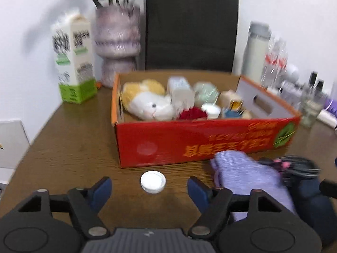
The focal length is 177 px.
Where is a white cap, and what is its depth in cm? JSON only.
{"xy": [153, 181], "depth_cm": 20.3}
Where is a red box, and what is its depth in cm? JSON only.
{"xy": [199, 141], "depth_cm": 21.7}
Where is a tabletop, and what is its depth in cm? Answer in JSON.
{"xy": [76, 143], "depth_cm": 27.3}
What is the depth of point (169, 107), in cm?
29.6
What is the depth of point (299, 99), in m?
0.37
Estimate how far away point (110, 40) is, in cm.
38.9
